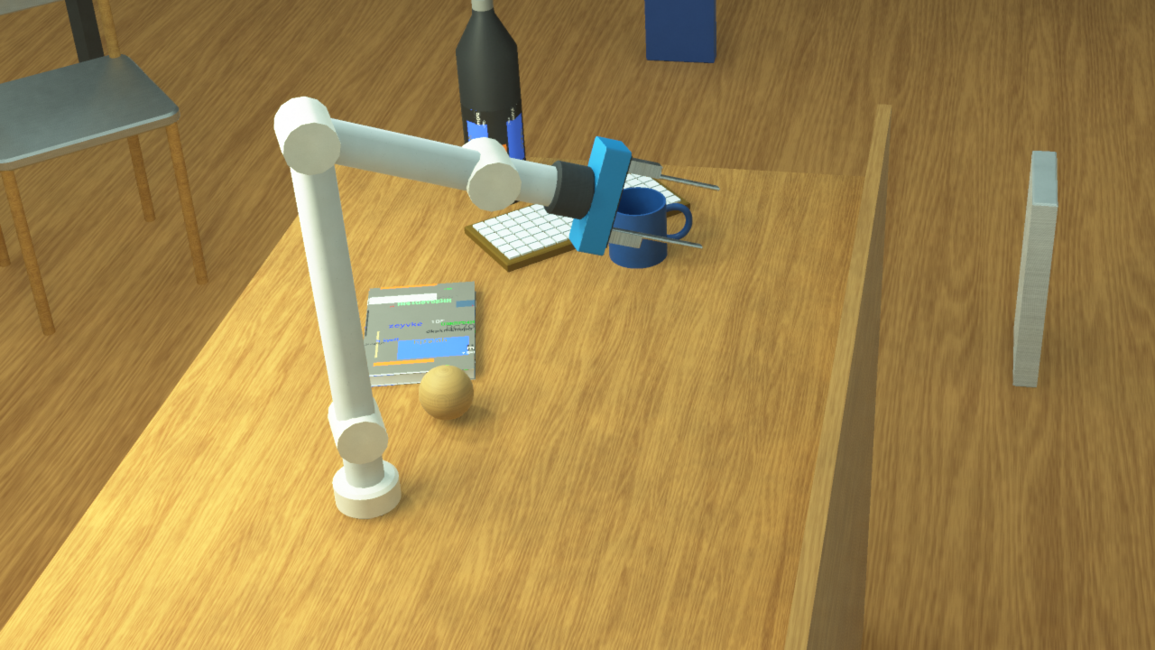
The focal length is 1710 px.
- checking depth order, the bottle near (490, 81) or the ball near (446, 392) nearer the camera?
- It's the ball.
- checking depth order, the spot at pixel (349, 395) or the mug near (647, 219) nearer the camera?
- It's the spot at pixel (349, 395).
- checking depth order, the spot at pixel (263, 78) or the book near (420, 331) nearer the camera?
- It's the book near (420, 331).
